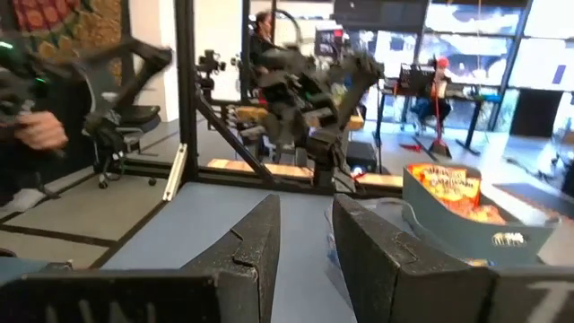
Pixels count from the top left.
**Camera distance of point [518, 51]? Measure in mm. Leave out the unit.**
3818

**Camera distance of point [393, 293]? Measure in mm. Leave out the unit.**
62

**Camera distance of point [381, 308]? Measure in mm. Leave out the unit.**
67

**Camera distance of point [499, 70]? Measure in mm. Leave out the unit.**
3915

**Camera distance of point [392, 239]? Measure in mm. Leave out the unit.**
71

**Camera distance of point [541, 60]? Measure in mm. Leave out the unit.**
3833

